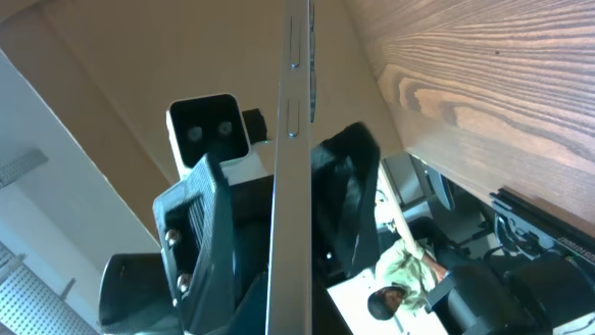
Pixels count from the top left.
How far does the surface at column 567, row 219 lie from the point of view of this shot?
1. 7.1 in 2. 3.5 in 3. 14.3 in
3.
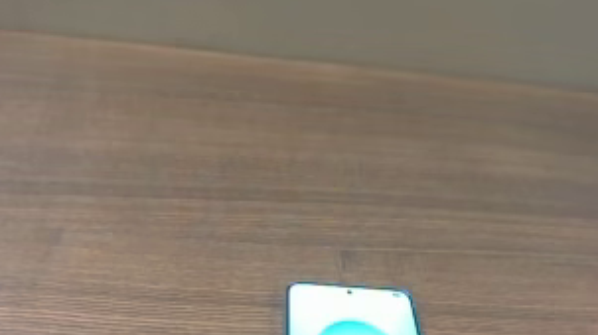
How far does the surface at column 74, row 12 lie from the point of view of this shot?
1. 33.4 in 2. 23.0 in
2.
